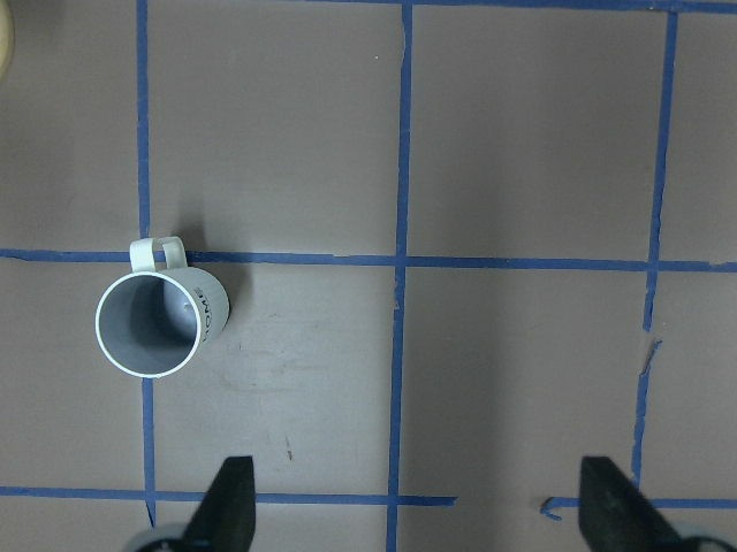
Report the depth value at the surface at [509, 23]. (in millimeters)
479 mm

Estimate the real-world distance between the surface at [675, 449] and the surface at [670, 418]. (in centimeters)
3.3 cm

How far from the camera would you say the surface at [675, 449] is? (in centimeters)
52.4 cm

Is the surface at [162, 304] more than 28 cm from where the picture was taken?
yes

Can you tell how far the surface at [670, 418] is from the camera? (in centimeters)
52.1 cm

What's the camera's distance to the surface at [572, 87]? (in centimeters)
48.6 cm

